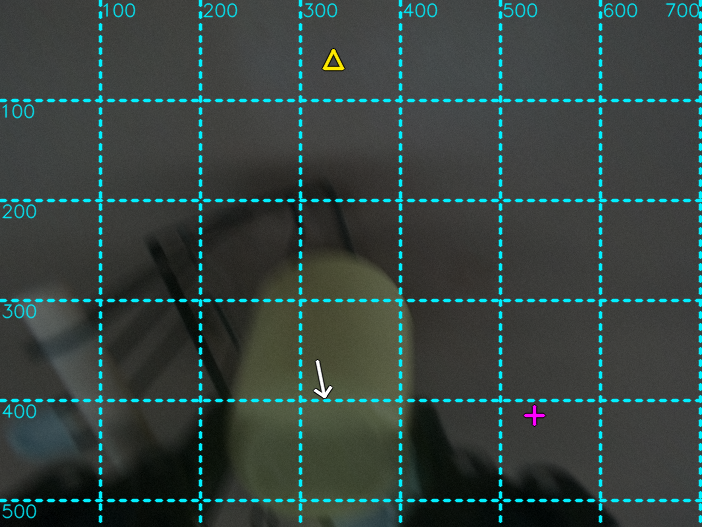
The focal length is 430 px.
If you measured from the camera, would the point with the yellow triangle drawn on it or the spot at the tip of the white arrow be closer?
the spot at the tip of the white arrow
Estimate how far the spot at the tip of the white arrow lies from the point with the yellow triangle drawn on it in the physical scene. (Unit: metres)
approx. 0.206 metres
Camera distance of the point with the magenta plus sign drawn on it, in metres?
approx. 0.323 metres
